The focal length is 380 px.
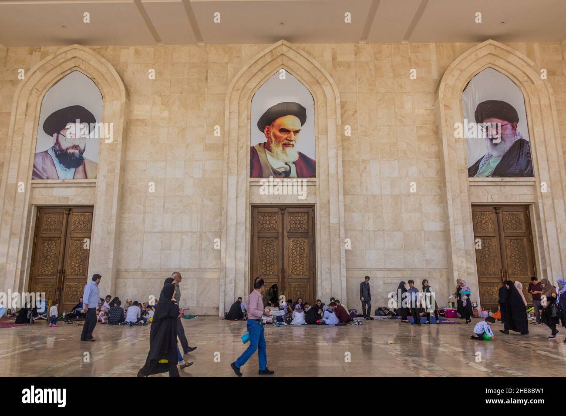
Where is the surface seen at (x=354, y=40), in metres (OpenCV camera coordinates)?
(2.59, -6.12, 13.71)

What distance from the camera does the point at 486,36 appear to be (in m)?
13.4

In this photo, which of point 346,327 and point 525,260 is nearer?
point 346,327

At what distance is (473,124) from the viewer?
1329 cm

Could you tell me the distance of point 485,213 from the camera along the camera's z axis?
12.9m

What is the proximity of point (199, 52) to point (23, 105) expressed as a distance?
21.4ft

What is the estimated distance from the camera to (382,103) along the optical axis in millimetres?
13555

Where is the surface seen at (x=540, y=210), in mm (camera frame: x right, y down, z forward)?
(8596, 80, 12578)

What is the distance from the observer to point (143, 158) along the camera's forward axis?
13312 mm

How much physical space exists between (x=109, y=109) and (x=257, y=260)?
752 cm

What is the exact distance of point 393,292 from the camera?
40.2 feet

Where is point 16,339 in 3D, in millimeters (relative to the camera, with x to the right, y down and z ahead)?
(-5587, 2764, 7895)

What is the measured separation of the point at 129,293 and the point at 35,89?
26.8 feet

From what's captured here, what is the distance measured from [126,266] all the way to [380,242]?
28.1ft

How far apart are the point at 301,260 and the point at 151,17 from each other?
375 inches

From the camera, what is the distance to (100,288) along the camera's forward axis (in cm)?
1207

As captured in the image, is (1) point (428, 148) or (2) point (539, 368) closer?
(2) point (539, 368)

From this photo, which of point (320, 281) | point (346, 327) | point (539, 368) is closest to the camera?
point (539, 368)

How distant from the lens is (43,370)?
534 centimetres

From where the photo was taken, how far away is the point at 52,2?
1173 cm

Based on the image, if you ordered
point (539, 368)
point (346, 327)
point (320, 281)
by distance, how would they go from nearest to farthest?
point (539, 368), point (346, 327), point (320, 281)

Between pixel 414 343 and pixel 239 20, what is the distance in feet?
36.5

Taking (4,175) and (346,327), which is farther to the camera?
(4,175)
